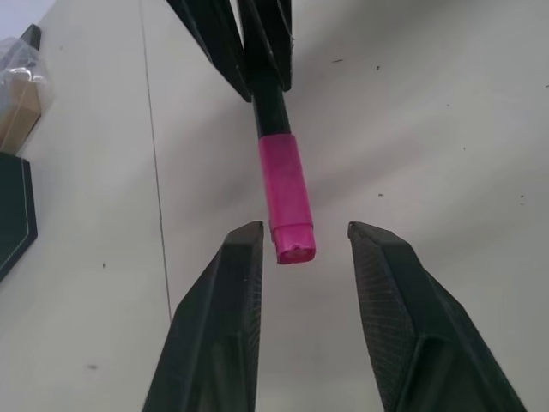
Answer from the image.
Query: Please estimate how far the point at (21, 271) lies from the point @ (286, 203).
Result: 388 mm
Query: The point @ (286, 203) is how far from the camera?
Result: 99 mm
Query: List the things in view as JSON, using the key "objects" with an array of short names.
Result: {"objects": ["pink cylindrical piece", "dark rod", "dark gripper fingers", "white surface", "tan object", "clear plastic", "dark green object"]}
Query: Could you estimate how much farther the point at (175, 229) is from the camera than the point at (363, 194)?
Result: 73 mm
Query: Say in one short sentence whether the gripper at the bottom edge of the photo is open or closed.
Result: The gripper is open.
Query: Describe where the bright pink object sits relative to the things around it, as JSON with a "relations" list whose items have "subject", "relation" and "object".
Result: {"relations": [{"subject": "bright pink object", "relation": "on the end of", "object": "dark rod"}]}
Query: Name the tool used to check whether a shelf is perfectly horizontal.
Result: A spirit level
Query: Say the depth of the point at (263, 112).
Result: 113 mm
